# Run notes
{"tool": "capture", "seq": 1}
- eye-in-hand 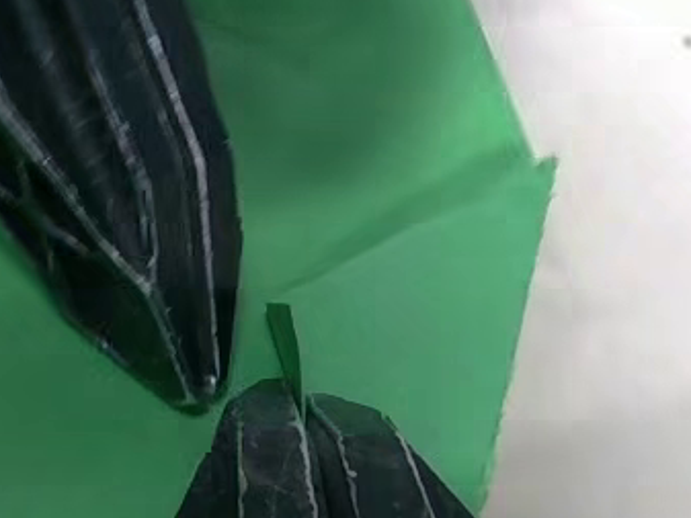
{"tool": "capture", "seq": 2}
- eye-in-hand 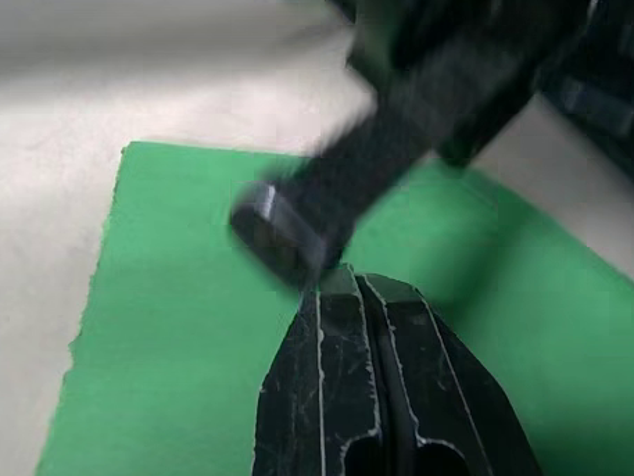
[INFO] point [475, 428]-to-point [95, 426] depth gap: 3.5 cm.
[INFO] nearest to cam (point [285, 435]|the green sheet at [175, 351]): Point [285, 435].
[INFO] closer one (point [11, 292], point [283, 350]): Point [283, 350].
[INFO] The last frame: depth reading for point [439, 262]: 10.6 cm.
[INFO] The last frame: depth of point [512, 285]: 10.4 cm.
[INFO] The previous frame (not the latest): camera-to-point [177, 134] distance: 8.8 cm.
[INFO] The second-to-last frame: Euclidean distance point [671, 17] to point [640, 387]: 9.8 cm.
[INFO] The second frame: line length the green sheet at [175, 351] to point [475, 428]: 6.0 cm.
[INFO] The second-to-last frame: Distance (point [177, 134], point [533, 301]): 6.6 cm.
